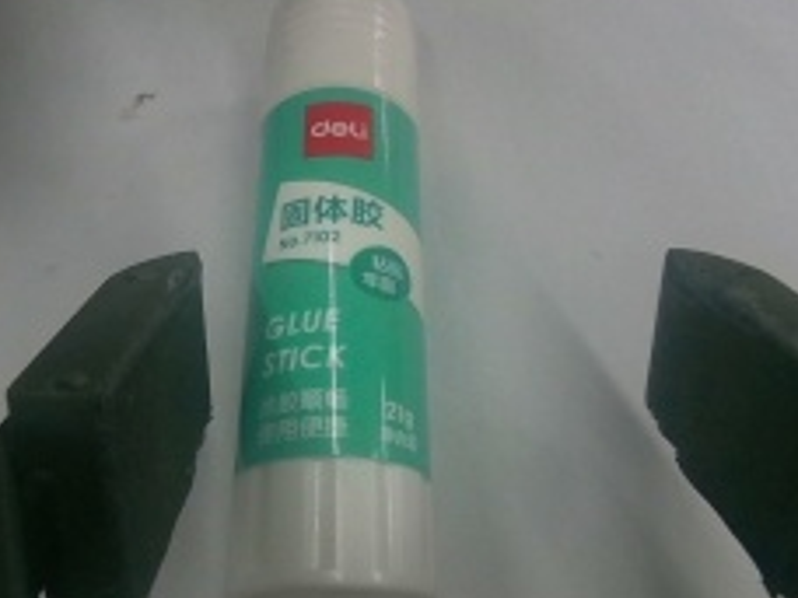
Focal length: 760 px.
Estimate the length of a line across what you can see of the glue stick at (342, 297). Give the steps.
Actual span ≈ 2.2 cm
Opposite edges: (253, 297), (421, 297)
Span in pixels = 421 − 253 = 168 px
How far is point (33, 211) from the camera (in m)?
0.133
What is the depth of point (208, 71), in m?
0.149
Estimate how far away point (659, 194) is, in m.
0.132
